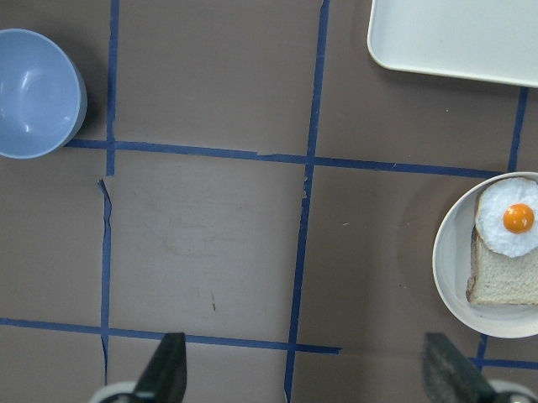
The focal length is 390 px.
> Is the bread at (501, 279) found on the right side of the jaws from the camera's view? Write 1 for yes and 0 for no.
1
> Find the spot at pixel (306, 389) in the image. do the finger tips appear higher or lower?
higher
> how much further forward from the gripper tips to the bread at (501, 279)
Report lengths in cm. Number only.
29.6
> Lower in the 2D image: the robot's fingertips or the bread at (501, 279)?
the robot's fingertips
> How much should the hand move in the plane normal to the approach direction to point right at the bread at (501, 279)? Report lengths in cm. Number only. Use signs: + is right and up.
25.7, -6.6
